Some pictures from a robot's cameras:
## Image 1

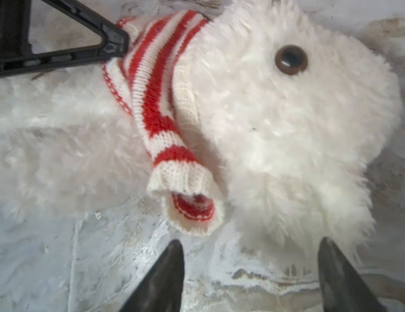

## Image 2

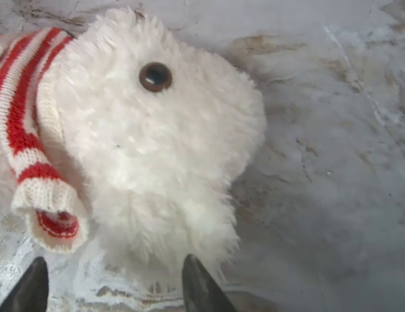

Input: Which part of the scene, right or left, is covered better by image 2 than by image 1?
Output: right
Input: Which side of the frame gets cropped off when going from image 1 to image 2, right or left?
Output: left
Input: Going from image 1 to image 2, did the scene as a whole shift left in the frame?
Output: yes
